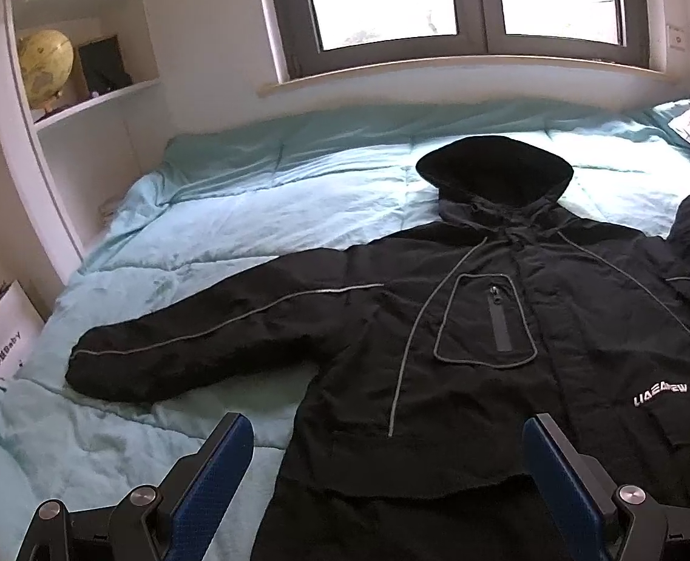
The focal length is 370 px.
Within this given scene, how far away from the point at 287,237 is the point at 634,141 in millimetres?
973

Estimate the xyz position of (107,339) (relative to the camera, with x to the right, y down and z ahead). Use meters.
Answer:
(-0.368, 0.081, 0.490)

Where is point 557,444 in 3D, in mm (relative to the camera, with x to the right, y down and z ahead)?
(58, 45, 84)

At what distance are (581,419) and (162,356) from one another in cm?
48.7

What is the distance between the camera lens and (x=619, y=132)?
800mm

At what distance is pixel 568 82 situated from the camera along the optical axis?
0.869 meters

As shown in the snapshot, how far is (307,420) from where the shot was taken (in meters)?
0.315

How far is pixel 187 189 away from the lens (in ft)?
3.244

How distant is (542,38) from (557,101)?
0.245m

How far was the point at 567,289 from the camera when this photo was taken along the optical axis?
0.421 meters

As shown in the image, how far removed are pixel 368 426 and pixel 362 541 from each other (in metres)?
0.105

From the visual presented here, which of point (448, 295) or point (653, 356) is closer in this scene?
point (653, 356)

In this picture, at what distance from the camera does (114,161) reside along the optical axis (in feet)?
3.514

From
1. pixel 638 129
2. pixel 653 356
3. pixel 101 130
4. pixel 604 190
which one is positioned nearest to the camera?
pixel 653 356

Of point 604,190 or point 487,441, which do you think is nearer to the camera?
point 487,441

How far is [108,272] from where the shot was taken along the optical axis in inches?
27.14

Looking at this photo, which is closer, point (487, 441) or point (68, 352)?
point (487, 441)

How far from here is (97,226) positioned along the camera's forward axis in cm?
99.3

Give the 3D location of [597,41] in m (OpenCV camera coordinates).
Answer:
(0.801, -0.838, 0.858)

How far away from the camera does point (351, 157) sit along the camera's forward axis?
91.4 cm

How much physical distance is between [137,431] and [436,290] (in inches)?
16.17

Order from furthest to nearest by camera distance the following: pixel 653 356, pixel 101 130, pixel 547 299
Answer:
pixel 101 130 > pixel 547 299 > pixel 653 356

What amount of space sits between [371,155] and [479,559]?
2.855ft
